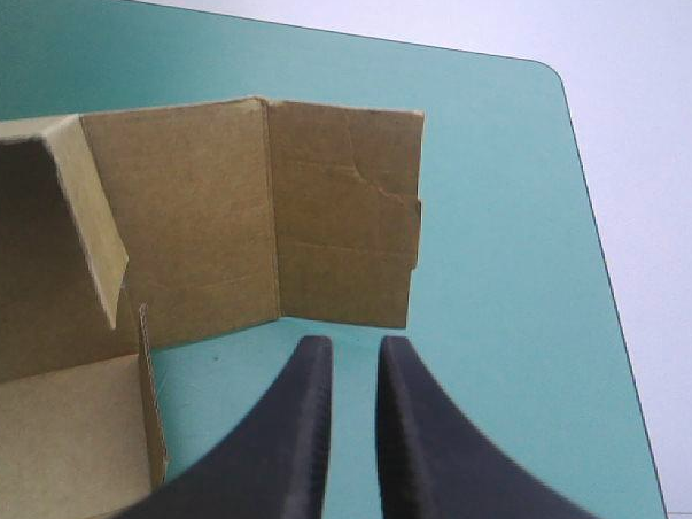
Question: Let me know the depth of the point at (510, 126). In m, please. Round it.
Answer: ~0.60 m.

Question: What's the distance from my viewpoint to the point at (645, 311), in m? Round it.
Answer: ~0.52 m.

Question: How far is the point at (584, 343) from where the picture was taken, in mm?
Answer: ~484 mm.

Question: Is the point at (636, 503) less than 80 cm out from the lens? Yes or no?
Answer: Yes.

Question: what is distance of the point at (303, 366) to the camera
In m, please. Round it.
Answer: ~0.10 m.

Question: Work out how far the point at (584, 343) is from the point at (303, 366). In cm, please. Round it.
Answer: ~44 cm.

